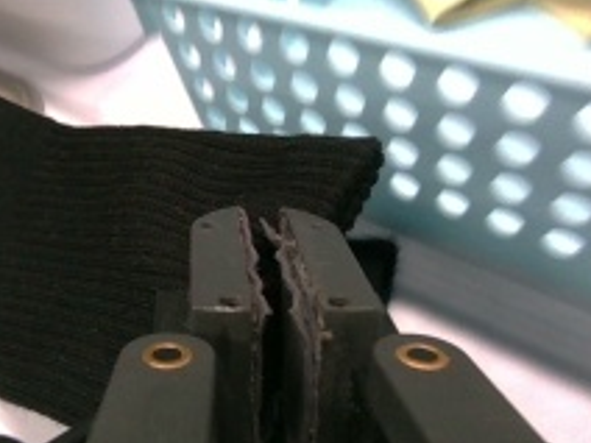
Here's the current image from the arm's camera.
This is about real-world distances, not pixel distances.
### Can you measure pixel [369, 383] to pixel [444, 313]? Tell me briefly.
It comes to 0.121 meters.

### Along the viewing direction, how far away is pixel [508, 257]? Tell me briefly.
Roughly 0.187 meters from the viewpoint.

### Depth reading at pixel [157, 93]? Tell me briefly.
It's roughly 0.272 meters from the lens.

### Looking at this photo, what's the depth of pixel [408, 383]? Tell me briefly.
Depth: 0.066 meters.

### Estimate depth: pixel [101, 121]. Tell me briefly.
It's about 0.267 meters away.

